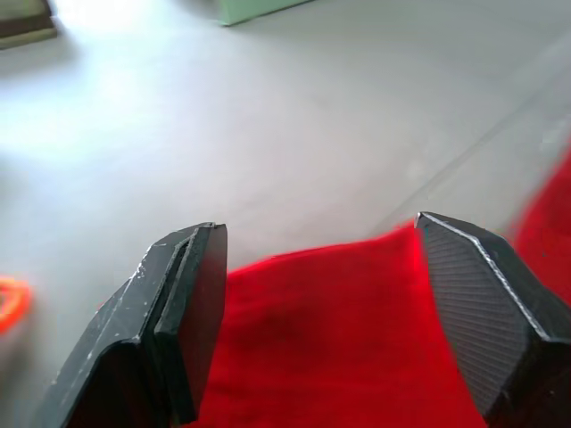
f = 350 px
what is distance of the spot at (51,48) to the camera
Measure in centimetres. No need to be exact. 21 centimetres
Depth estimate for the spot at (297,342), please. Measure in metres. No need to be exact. 0.09 metres
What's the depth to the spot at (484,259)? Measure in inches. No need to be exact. 3 inches
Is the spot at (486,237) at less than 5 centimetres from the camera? No
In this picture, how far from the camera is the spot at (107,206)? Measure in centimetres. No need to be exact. 14 centimetres
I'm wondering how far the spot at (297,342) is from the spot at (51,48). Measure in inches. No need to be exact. 9 inches
